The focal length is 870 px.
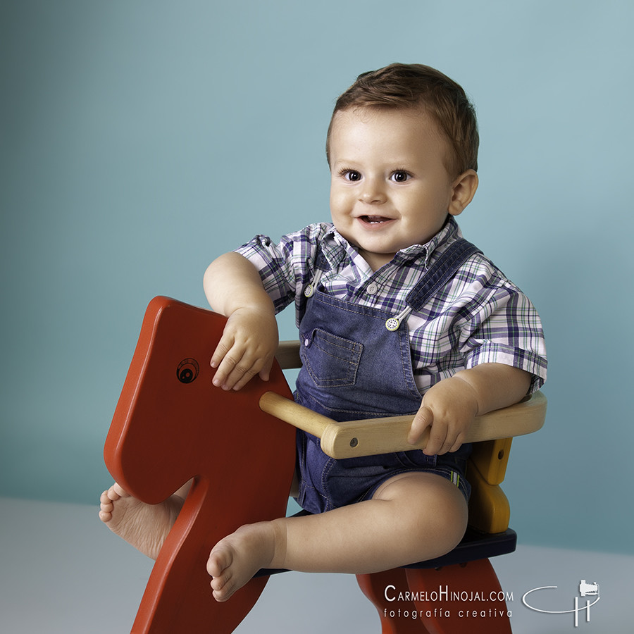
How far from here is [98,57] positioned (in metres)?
1.80

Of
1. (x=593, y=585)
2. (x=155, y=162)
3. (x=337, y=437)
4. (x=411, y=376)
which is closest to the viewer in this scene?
(x=337, y=437)

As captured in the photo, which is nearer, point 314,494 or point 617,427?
point 314,494

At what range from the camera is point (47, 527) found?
1.64 metres

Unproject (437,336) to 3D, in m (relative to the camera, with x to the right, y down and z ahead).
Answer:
(0.14, 0.02, 1.03)

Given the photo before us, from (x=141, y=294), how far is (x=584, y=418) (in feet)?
3.12

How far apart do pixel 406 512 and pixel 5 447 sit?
3.85ft

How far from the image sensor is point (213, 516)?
3.10 ft

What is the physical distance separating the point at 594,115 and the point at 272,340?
86 cm

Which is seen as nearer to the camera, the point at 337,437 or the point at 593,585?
the point at 337,437

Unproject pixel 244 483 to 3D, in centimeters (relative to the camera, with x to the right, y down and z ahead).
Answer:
(-8, 19, 97)

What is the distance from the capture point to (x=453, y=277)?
1.08 metres

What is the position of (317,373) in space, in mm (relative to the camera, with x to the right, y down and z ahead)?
(0, 70, 1091)

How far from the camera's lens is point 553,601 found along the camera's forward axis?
1.43m

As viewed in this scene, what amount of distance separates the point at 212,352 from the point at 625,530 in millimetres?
1016

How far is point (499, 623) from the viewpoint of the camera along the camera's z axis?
3.51ft

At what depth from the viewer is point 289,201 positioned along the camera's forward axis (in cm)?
176

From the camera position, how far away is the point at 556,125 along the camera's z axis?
5.08 ft

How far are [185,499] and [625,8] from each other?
1.10m

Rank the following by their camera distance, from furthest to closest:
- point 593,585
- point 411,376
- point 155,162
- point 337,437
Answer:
1. point 155,162
2. point 593,585
3. point 411,376
4. point 337,437

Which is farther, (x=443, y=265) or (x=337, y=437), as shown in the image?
(x=443, y=265)

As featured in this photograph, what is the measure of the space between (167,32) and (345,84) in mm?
400

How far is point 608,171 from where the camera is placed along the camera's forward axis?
5.00 ft
